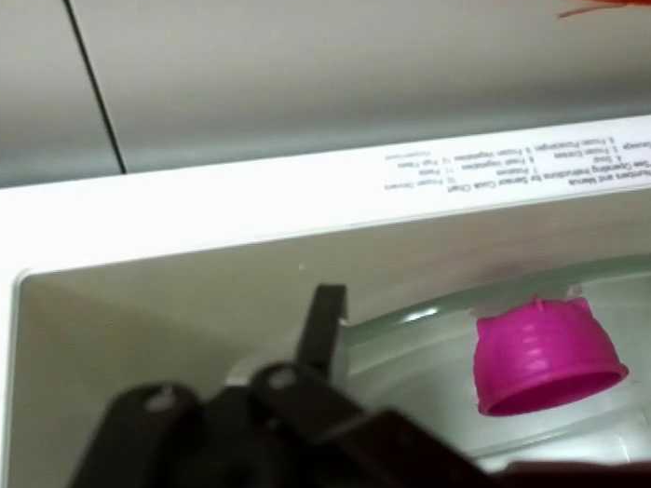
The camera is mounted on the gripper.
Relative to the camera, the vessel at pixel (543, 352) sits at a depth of 24 cm.
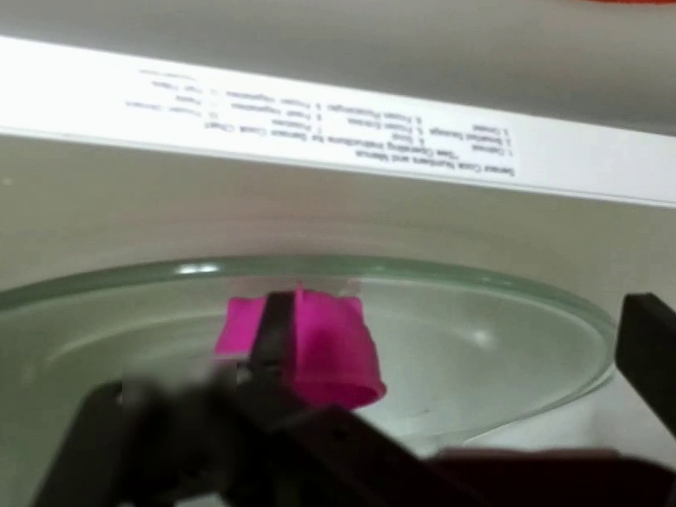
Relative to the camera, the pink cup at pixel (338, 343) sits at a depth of 19 cm.
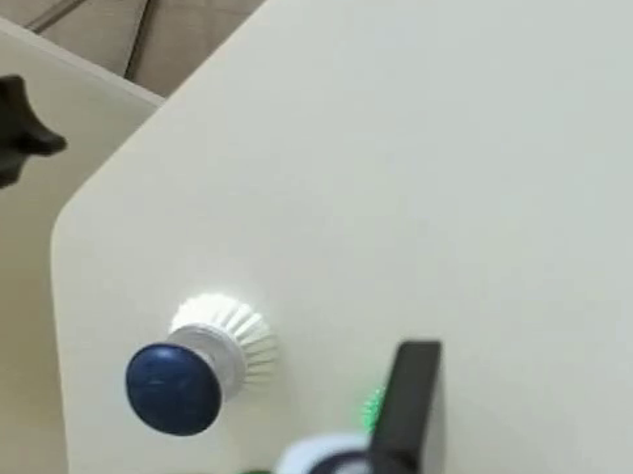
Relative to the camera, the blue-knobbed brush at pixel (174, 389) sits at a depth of 57 cm.
